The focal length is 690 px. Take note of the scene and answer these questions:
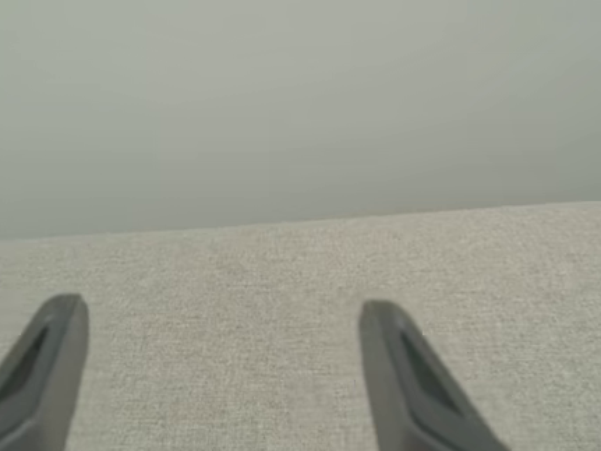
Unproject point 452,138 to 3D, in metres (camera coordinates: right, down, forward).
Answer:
(0.133, -0.076, 0.640)

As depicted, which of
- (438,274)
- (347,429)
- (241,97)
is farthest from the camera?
(241,97)

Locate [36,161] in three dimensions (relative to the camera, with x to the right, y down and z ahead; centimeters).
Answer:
(-26.7, -6.6, 67.2)

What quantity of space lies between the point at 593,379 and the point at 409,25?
35.6 centimetres

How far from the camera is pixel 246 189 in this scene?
2.226ft

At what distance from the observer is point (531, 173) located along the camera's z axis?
655mm

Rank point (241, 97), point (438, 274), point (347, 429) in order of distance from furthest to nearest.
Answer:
1. point (241, 97)
2. point (438, 274)
3. point (347, 429)

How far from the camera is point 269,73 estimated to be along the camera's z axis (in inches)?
24.04

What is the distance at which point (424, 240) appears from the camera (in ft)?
1.398

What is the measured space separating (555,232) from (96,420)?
284mm

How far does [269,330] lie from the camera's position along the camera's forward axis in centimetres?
35.1

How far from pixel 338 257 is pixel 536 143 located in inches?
11.94

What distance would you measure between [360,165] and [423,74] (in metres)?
0.100

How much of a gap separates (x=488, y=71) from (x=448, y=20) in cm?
5.7

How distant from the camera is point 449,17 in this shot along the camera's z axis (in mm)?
580

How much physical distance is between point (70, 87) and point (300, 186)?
0.238 m

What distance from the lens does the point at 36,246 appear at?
0.452 metres

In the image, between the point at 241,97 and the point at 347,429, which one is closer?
the point at 347,429

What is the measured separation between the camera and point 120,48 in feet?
1.978

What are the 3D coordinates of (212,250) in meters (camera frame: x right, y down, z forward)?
(-0.055, 0.016, 0.430)

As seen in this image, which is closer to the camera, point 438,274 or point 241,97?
point 438,274

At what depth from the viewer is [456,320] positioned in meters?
0.352
